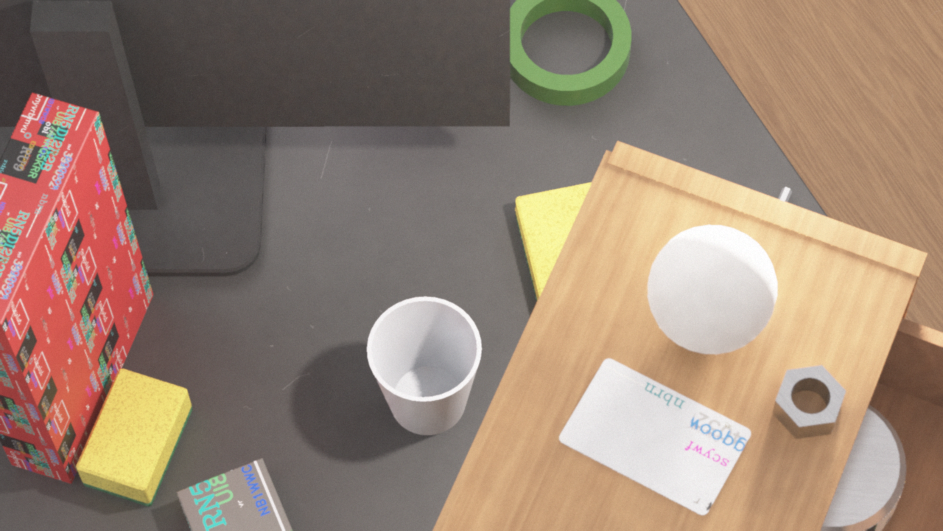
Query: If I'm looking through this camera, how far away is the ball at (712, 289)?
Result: ~124 cm.
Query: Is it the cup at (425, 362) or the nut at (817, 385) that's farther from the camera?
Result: The cup.
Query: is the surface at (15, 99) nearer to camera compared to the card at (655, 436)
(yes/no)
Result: No.
